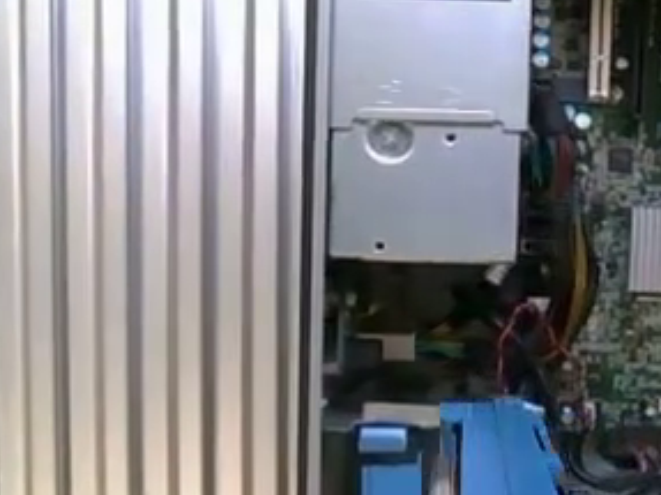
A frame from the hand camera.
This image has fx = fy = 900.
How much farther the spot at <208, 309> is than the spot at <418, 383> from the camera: 13 centimeters.
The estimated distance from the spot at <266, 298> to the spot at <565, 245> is 17 centimeters.
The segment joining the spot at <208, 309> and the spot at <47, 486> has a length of 13 centimeters.
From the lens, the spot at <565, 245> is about 37 centimeters away.
